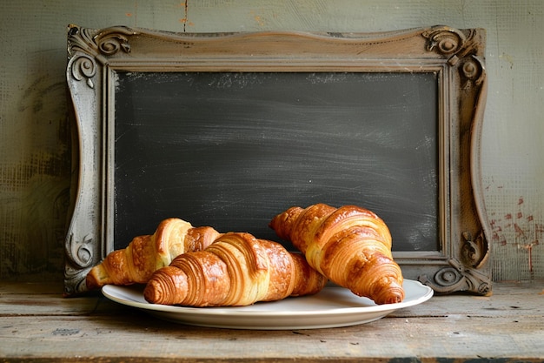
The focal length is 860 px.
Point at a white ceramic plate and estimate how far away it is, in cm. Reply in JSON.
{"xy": [279, 311], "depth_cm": 66.9}
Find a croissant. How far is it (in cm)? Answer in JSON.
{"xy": [234, 274], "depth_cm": 68.9}
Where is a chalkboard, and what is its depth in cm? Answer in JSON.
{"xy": [280, 140], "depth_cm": 85.1}
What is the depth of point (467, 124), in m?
0.839
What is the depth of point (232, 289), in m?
0.688
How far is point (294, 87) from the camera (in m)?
0.851
